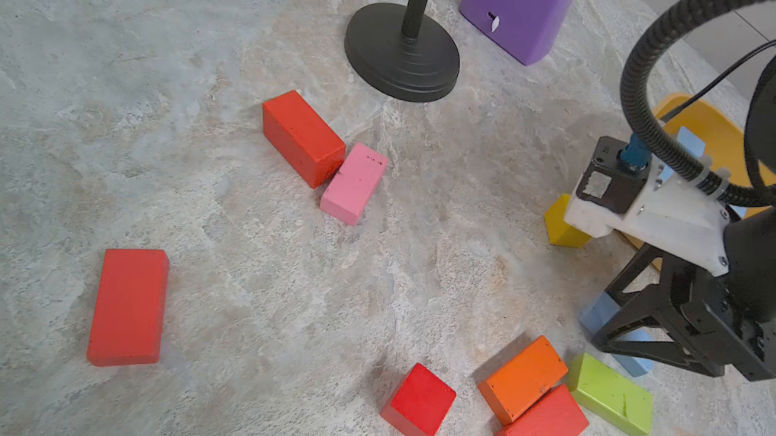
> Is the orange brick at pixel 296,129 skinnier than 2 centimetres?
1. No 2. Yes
1.
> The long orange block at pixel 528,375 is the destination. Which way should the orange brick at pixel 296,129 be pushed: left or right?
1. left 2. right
2.
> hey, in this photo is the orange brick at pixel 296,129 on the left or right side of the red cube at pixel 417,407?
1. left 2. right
1.
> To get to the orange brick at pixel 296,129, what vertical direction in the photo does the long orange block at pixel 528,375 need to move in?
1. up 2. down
1.
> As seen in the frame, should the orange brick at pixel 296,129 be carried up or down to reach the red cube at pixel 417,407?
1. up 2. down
2.
